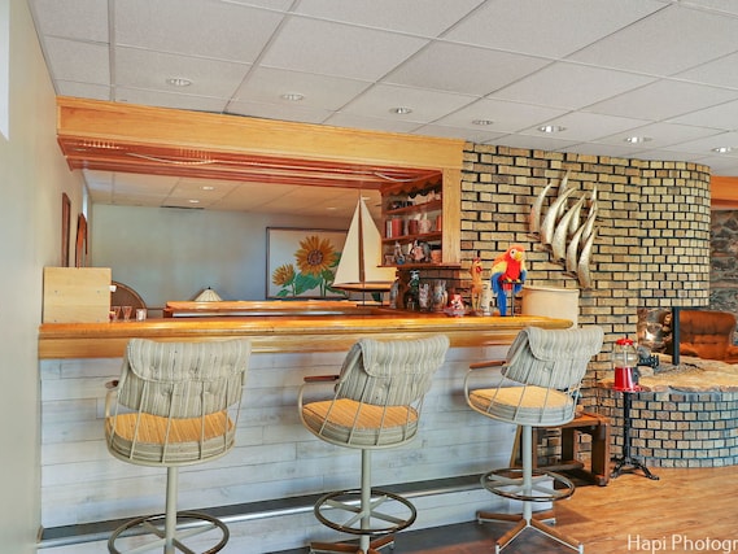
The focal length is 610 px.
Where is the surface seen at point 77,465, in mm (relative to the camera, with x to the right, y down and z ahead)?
(-1381, 890, 2881)

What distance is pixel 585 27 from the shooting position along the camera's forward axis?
247 cm

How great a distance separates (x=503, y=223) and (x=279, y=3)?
288cm

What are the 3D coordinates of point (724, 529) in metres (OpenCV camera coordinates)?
(2.02, 1.44, 3.48)

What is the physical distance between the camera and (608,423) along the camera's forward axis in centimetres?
418

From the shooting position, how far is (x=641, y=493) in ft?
13.4

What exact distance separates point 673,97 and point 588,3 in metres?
1.42

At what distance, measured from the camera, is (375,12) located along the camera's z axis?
7.74 ft

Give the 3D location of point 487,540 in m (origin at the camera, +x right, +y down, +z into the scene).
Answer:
(0.63, 1.41, 3.27)

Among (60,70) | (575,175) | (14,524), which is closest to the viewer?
(14,524)

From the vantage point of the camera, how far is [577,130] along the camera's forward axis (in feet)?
13.6

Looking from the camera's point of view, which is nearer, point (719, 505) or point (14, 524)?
point (14, 524)

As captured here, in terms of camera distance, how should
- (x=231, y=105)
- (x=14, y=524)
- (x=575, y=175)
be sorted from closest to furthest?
1. (x=14, y=524)
2. (x=231, y=105)
3. (x=575, y=175)

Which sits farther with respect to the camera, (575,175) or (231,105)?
(575,175)

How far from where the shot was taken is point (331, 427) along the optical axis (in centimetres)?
273

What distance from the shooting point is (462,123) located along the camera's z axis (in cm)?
403

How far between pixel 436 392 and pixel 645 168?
295 cm

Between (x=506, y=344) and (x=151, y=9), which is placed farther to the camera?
(x=506, y=344)

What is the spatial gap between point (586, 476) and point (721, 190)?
12.0 ft

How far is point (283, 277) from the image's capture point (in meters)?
9.60

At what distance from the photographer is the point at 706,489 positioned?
420 cm

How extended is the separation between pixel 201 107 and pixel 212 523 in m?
2.35

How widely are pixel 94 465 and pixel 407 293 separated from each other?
2867mm
